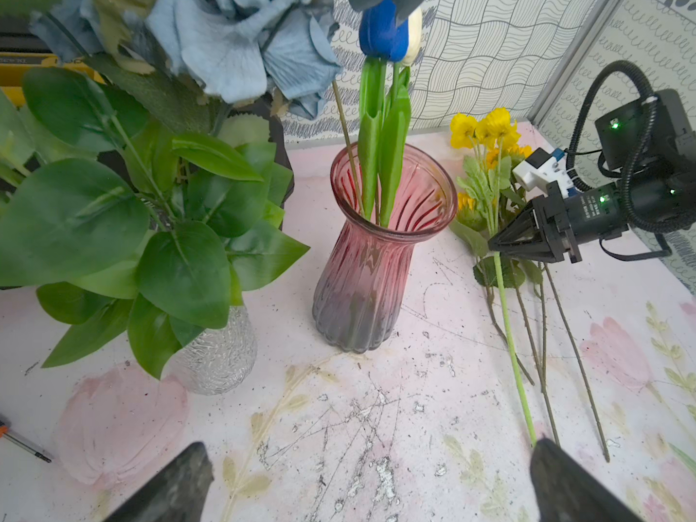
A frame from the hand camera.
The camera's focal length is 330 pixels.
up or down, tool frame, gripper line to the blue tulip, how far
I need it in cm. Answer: up: 11.8
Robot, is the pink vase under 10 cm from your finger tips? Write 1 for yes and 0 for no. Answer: 0
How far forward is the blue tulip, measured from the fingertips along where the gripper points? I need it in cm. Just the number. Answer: 18.2
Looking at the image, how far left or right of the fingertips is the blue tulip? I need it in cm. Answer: right: 0.9
